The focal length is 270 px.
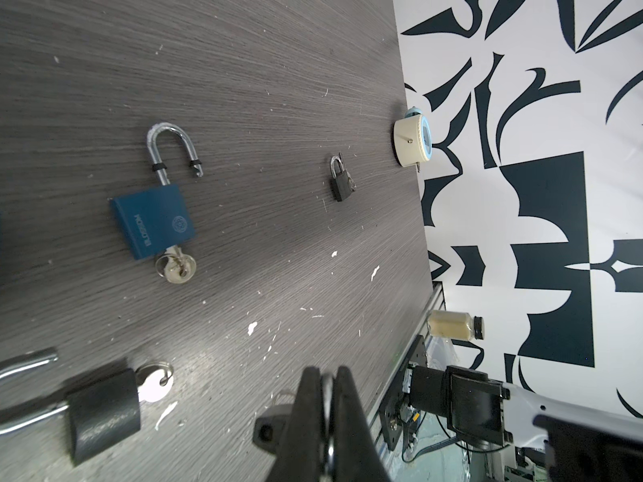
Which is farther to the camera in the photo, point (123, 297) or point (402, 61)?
point (402, 61)

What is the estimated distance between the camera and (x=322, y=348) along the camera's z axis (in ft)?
1.005

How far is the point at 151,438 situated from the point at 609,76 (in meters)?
0.769

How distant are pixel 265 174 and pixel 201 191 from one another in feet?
0.218

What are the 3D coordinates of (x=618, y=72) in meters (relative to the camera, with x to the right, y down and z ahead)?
(0.510, -0.272, 0.447)

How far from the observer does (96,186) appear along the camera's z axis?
15.0cm

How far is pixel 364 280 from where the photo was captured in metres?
0.391

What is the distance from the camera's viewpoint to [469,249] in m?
0.656

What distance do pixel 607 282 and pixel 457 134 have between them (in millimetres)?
404

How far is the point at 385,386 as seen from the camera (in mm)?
426

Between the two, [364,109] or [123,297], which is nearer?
[123,297]

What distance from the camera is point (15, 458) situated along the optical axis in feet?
0.414

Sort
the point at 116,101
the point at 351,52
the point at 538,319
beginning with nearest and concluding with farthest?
the point at 116,101, the point at 351,52, the point at 538,319

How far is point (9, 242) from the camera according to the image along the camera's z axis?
125mm

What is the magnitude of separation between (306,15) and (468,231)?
0.552m

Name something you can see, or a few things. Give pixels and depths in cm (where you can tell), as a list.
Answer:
- thin wire ring (282, 394)
- black padlock (103, 411): 14.1 cm
- blue padlock (153, 227): 16.0 cm
- small shut padlock (340, 183): 33.6 cm

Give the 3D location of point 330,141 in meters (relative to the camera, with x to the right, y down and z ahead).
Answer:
(0.011, -0.118, 0.337)

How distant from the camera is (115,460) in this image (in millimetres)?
155
